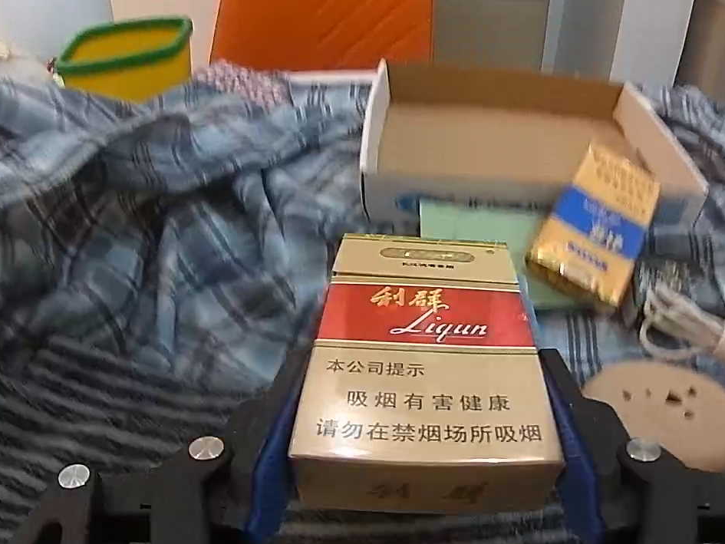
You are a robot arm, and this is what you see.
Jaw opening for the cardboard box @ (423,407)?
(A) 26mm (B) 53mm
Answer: (B) 53mm
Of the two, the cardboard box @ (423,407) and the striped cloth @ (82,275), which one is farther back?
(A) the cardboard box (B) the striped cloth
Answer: (B) the striped cloth
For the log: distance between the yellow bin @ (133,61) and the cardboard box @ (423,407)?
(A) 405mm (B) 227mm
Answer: (A) 405mm
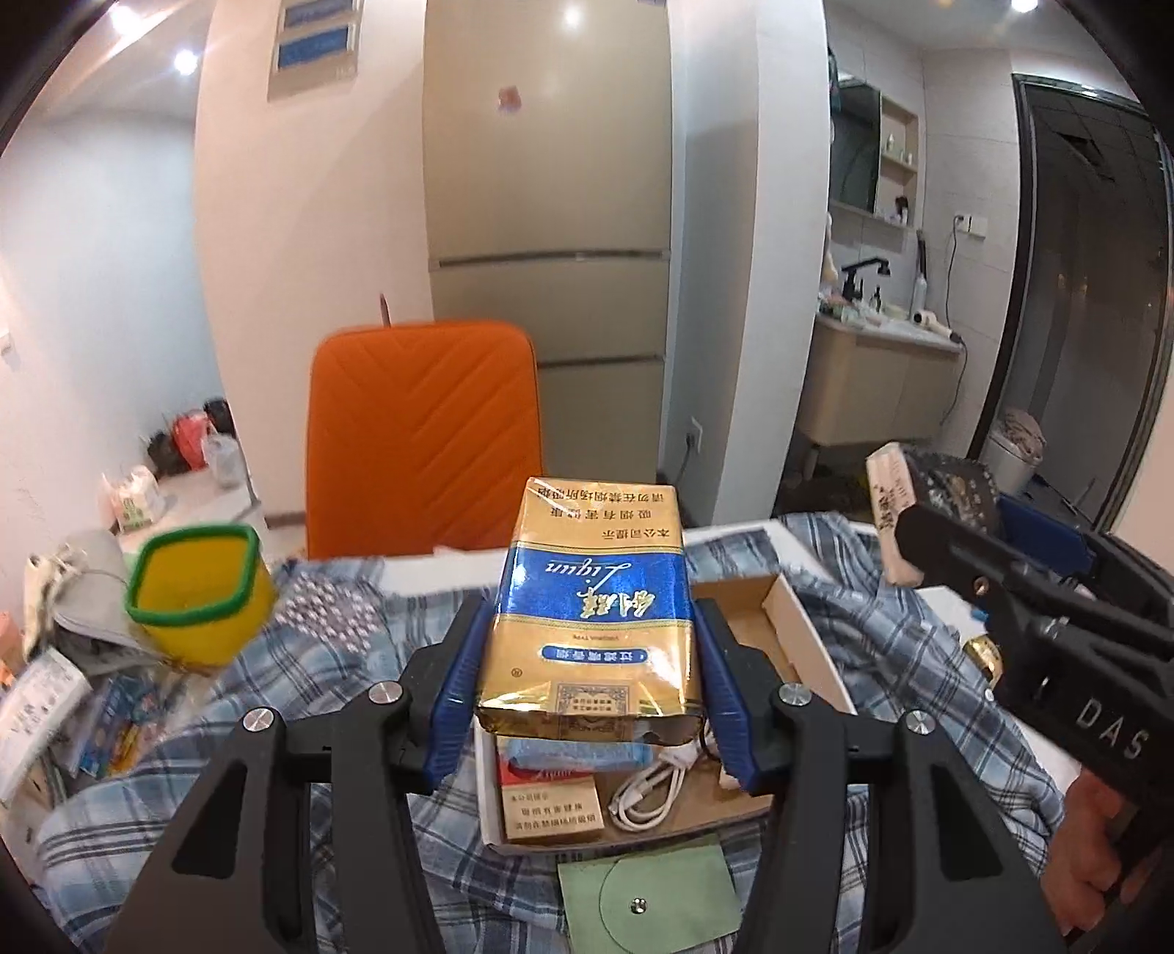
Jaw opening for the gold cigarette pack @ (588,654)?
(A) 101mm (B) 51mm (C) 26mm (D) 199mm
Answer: (B) 51mm
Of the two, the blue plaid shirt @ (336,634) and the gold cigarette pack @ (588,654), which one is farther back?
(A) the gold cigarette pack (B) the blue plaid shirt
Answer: (B) the blue plaid shirt
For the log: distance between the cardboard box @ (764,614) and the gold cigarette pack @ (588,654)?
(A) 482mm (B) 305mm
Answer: (B) 305mm
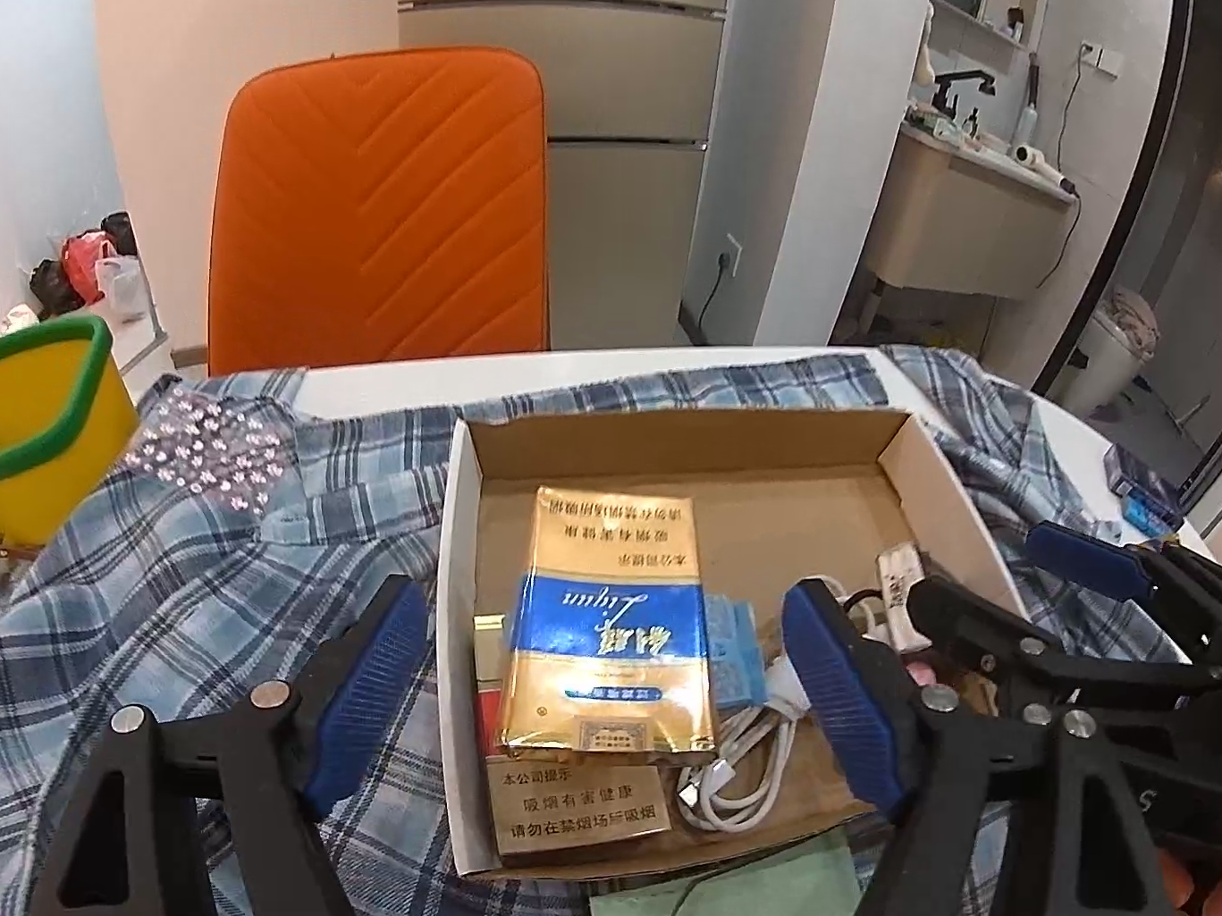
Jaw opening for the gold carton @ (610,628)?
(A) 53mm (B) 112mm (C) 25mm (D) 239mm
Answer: (A) 53mm
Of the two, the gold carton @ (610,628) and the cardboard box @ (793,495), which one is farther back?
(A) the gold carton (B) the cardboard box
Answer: (B) the cardboard box
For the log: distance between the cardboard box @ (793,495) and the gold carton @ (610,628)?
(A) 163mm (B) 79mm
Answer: (A) 163mm
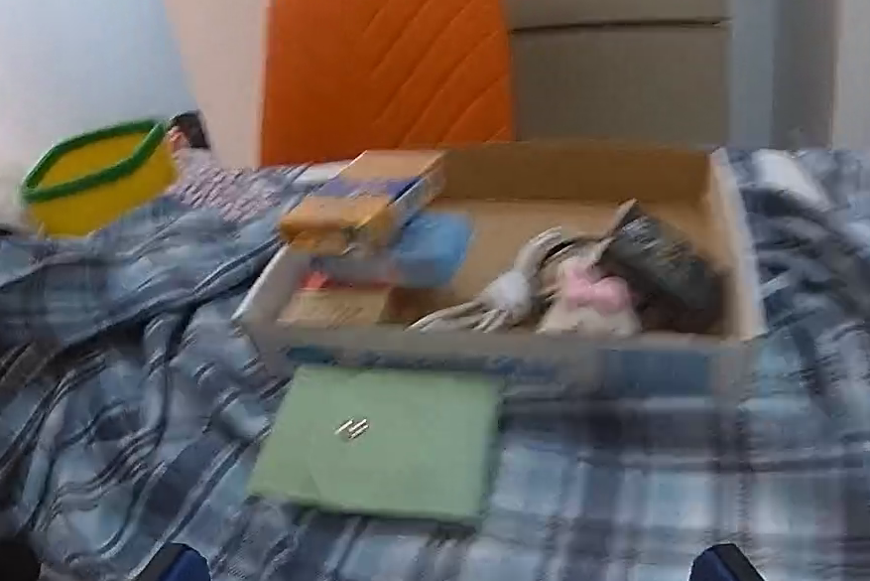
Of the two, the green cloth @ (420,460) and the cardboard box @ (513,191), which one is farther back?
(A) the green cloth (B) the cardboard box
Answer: (B) the cardboard box
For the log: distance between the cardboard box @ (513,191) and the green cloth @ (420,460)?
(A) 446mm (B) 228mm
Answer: (B) 228mm
